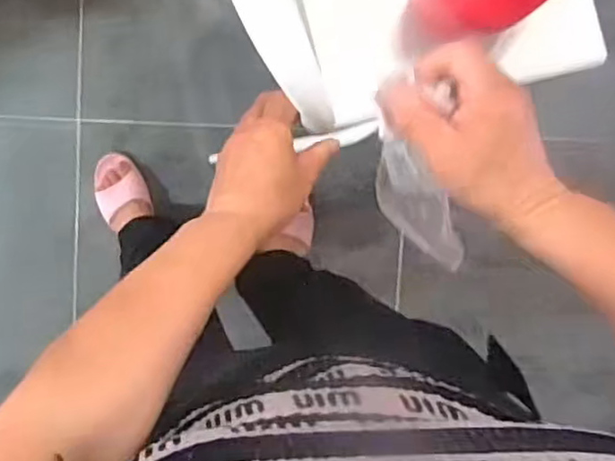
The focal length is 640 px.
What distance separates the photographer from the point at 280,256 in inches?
45.43

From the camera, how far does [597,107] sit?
3.856ft

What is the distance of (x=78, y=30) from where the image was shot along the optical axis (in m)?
1.040

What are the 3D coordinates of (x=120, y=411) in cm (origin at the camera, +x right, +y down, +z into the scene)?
(-9.8, 9.2, 32.4)

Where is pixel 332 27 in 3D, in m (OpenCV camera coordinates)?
(0.020, -0.211, 0.660)

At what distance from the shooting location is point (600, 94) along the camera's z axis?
116.8 centimetres

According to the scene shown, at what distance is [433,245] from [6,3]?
88.5 cm

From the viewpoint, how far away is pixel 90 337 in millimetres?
329

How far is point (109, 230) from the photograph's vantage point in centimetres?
109.3

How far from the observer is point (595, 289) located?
39.2 centimetres

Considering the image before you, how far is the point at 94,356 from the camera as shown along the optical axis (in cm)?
32.4

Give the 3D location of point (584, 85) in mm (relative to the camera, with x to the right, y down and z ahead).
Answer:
(436, -248, 1169)

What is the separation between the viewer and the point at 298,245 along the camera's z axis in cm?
115.2
